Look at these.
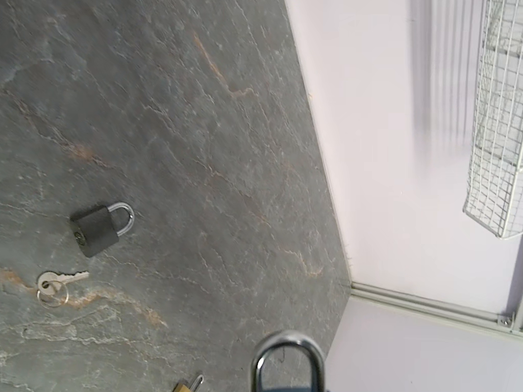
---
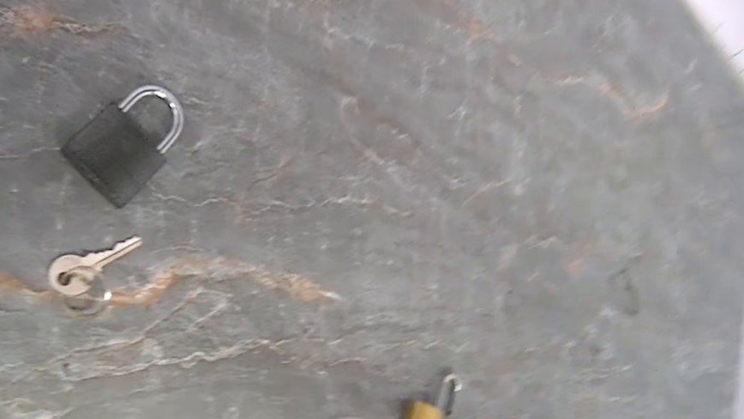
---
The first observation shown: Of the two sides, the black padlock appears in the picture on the left.
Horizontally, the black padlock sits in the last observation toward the left.
